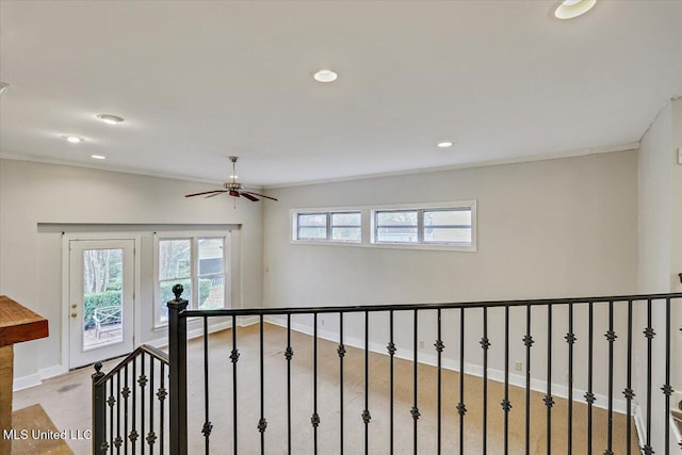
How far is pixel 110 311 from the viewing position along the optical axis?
17.1ft

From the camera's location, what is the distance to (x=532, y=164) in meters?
4.18

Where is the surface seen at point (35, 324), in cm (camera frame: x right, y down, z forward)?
(-180, 57, 195)

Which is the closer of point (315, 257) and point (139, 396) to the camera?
point (139, 396)

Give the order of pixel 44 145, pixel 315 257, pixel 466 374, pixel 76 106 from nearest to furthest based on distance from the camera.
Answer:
1. pixel 76 106
2. pixel 44 145
3. pixel 466 374
4. pixel 315 257

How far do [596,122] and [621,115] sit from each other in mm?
180

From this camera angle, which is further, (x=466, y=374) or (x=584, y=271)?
(x=466, y=374)

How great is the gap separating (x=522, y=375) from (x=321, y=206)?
4109 mm

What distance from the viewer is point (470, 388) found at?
4.22m

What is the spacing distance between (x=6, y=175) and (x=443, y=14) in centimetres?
533

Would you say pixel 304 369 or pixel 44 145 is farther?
pixel 304 369

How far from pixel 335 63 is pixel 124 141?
2.80m

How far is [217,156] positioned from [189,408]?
9.87 feet

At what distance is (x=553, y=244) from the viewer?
13.3 feet

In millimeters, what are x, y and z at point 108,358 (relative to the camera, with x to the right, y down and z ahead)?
(-3619, 2037, 5145)

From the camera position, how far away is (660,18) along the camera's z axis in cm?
142

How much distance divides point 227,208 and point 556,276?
5595 mm

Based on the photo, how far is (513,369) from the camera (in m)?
4.34

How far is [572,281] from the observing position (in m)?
3.93

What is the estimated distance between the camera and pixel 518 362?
429 cm

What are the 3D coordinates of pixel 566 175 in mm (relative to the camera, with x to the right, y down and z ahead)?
(2692, -624, 3953)

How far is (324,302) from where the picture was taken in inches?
245

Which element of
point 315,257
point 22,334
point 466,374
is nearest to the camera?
point 22,334
